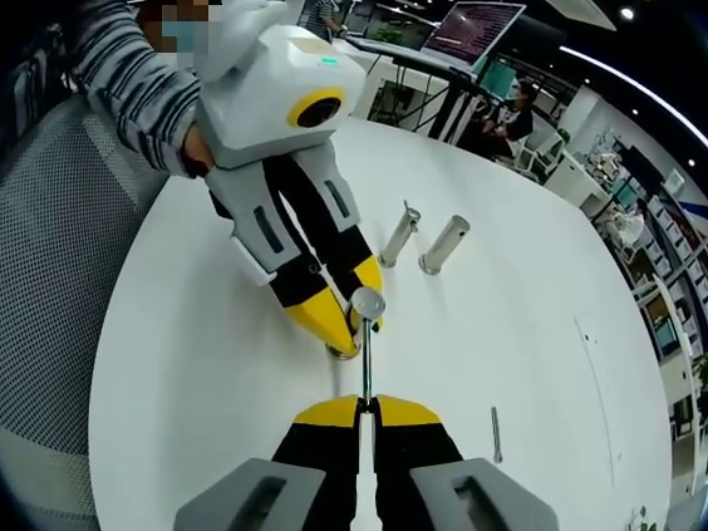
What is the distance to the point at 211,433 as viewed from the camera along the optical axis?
0.409 ft

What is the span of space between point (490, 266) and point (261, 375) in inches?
11.06

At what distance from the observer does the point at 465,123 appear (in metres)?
1.776

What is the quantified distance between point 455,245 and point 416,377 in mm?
122

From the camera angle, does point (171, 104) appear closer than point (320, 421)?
No

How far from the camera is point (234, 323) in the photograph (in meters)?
0.177

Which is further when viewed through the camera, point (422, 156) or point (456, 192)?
point (422, 156)

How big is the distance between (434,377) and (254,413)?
0.139 meters

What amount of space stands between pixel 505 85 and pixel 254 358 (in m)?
1.883

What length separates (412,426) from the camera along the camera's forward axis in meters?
0.080

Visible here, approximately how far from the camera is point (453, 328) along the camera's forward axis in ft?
0.749

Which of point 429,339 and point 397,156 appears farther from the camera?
point 397,156

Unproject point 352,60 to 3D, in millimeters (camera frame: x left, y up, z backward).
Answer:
(1, 96, -98)

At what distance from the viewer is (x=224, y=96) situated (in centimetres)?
9.0

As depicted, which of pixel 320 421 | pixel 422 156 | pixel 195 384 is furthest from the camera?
pixel 422 156

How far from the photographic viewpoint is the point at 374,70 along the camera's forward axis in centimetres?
148.4

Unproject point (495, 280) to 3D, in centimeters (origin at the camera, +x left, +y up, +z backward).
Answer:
(-17.0, -1.6, -28.9)

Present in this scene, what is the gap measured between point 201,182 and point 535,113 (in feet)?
9.374

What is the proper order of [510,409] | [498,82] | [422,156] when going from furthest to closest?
[498,82] > [422,156] > [510,409]

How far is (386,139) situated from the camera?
1.456 feet

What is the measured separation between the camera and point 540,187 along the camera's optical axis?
63.3 centimetres

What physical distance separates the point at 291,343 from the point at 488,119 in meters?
2.391

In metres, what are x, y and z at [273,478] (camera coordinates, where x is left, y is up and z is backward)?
(0.020, -0.052, -0.047)
